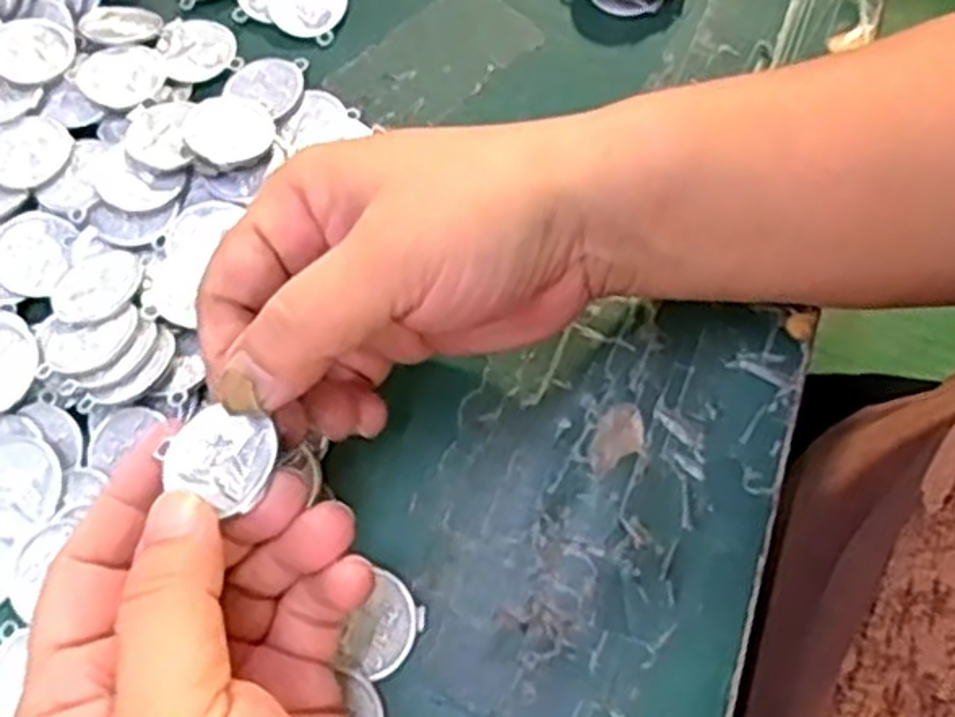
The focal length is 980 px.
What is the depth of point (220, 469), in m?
0.231
